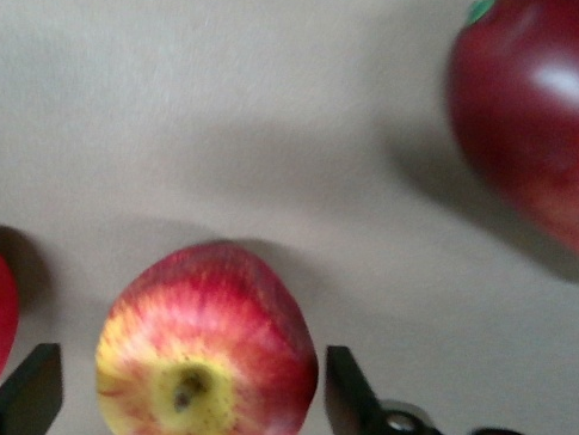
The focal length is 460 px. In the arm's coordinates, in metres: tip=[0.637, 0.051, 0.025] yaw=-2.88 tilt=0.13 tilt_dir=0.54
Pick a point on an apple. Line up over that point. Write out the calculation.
Apple: pixel (208, 373)
Where the gripper would land: (193, 372)
Offset right in the picture ≈ 0.011 m
Offset up in the picture ≈ 0.018 m
Picture right, in the arm's axes = (cos(yaw), sin(yaw)) = (cos(-2.88), sin(-2.88)) = (-0.966, -0.259)
Picture up, in the arm's axes = (-sin(yaw), cos(yaw)) = (0.259, -0.966)
Move = offset right × picture right + offset up × picture up = 0.011 × (-0.966, -0.259) + 0.018 × (0.259, -0.966) = (-0.006, -0.020) m
Goal = tip + move = (0.637, 0.051) + (-0.006, -0.020) = (0.631, 0.031) m
Length of the move = √((-0.006)² + (-0.020)²) = 0.021 m
Lined up to begin with (within 0.02 m)? 0.021 ≥ 0.02, so no
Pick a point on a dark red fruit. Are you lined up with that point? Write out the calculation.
Dark red fruit: pixel (541, 109)
Where the gripper would land: (193, 372)
Offset right in the picture ≈ 0.099 m
Offset up in the picture ≈ 0.088 m
Picture right, in the arm's axes = (cos(yaw), sin(yaw)) = (cos(-2.88), sin(-2.88)) = (-0.966, -0.259)
Picture up, in the arm's axes = (-sin(yaw), cos(yaw)) = (0.259, -0.966)
Move = offset right × picture right + offset up × picture up = 0.099 × (-0.966, -0.259) + 0.088 × (0.259, -0.966) = (-0.073, -0.111) m
Goal = tip + move = (0.637, 0.051) + (-0.073, -0.111) = (0.564, -0.060) m
Length of the move = √((-0.073)² + (-0.111)²) = 0.133 m
Lined up (within 0.02 m)? 0.133 ≥ 0.02, so no
